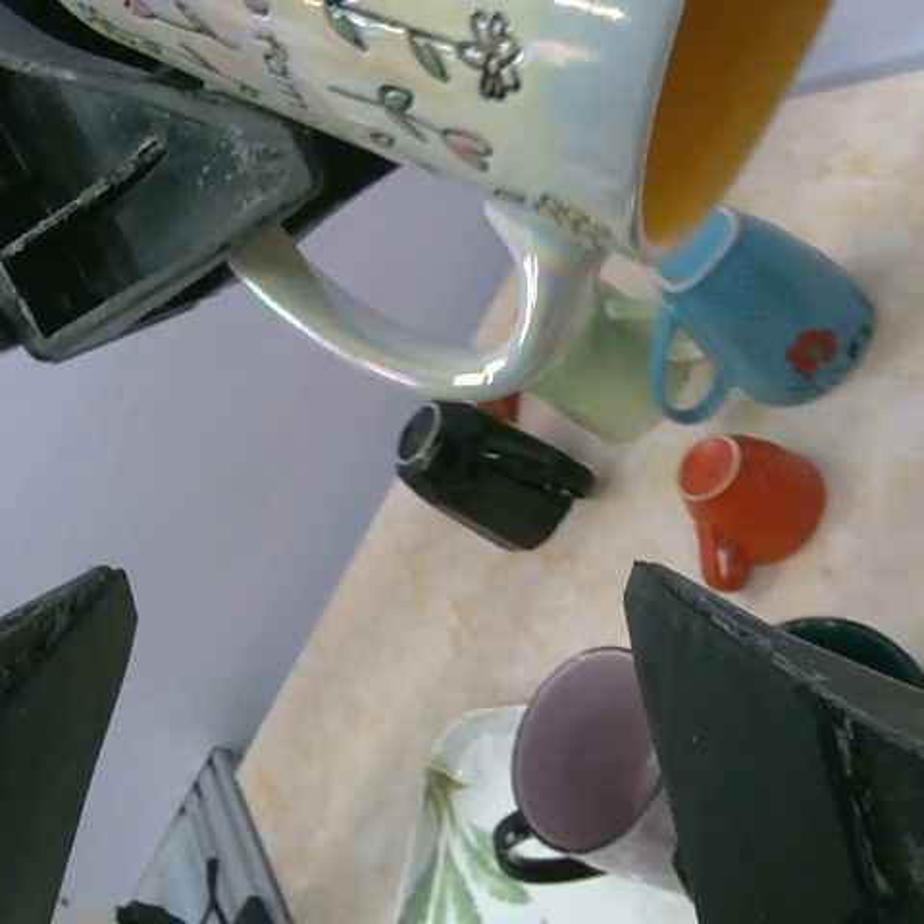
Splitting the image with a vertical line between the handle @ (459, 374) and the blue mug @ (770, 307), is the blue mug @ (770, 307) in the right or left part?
Right.
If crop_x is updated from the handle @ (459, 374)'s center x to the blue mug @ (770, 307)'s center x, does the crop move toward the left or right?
Right.
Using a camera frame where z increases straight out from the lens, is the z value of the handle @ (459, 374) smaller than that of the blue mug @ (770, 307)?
Yes.
